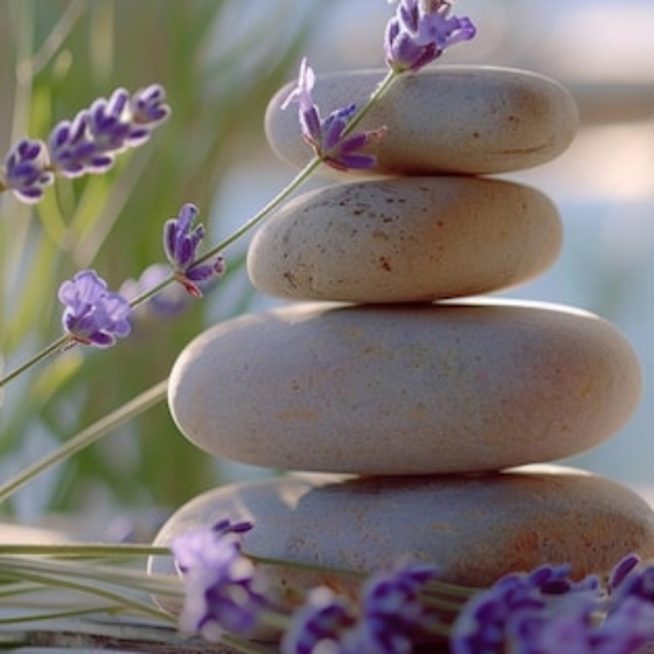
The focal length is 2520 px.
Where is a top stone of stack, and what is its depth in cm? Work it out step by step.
Location: (441, 121)
Opposite edges: (266, 121), (574, 121)
Size in pixels = 574 − 266 = 308 px
Physical size ≈ 5.9 cm
Depth = focal length × physical size ÷ size in pixels = 2520 × 5.9 ÷ 308 = 48.3 cm
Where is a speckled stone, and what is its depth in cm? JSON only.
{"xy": [430, 526], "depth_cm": 47.5}
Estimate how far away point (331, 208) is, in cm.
48.7
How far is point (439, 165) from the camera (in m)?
0.491
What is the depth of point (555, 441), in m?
0.491
